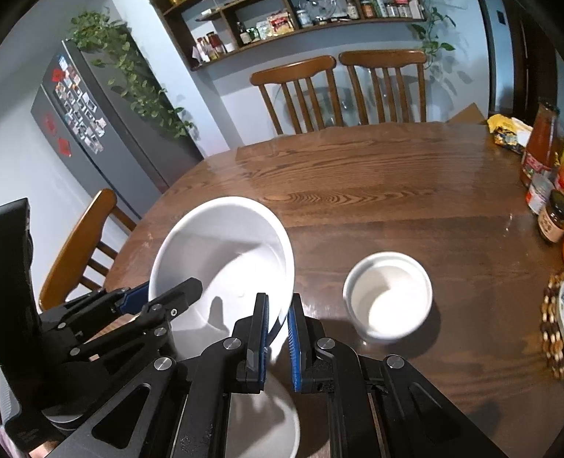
Pick the farther one: the surface at (295, 261) or the surface at (231, 76). -> The surface at (231, 76)
What is the distance between the camera and the surface at (325, 278)? Round it. -> ~28 centimetres
The surface at (292, 312) and the surface at (168, 213): distance? Round it. -> ~52 centimetres
The surface at (292, 312) is how far from the camera? Round it. -> ~10 centimetres
Camera distance of the surface at (168, 213)? Round it. -> ~53 centimetres
What depth would a depth sensor at the camera report for the surface at (411, 146)? Round it. -> ~40 centimetres
How far is the surface at (325, 278) located from the surface at (231, 76)? Round it. -> ~136 centimetres
